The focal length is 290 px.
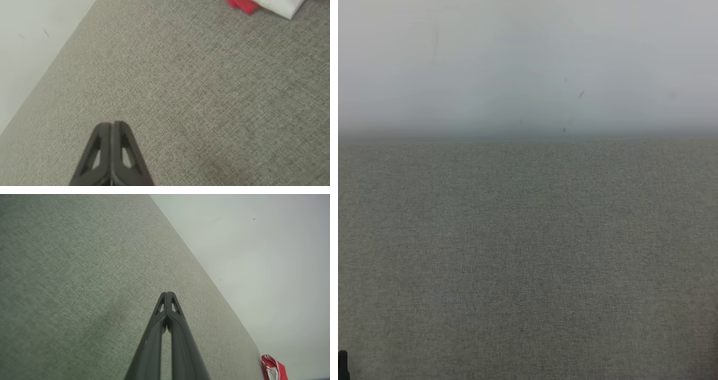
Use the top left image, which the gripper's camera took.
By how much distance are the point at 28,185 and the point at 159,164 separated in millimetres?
155

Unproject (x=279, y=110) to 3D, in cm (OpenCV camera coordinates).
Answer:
(5.1, 0.8, 14.1)

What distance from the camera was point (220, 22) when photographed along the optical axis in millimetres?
188

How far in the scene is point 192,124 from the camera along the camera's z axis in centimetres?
16.6

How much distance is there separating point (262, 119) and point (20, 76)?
0.549m

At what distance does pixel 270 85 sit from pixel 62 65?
263mm

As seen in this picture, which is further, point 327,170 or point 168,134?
point 168,134

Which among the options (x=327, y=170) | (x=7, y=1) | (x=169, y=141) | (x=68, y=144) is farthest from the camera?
(x=7, y=1)

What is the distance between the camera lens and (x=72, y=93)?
0.918 feet

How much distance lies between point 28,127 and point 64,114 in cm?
8.3

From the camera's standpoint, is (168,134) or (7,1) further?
(7,1)

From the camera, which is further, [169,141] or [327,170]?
[169,141]

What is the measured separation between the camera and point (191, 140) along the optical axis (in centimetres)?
16.1

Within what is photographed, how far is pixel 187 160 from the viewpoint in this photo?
6.13 inches

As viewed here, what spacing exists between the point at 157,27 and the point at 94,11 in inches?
5.90

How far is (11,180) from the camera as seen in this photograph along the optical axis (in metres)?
0.280

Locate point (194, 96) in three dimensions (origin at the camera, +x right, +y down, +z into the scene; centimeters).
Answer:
(1.6, 0.2, 17.4)

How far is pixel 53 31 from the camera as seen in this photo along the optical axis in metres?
0.552

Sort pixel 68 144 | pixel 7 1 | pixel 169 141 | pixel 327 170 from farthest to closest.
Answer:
pixel 7 1 → pixel 68 144 → pixel 169 141 → pixel 327 170

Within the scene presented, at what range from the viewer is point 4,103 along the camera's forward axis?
0.587m

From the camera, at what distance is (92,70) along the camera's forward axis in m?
0.273

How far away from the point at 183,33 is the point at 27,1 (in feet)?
1.359

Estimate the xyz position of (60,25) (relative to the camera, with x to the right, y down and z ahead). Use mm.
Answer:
(-199, -129, 550)
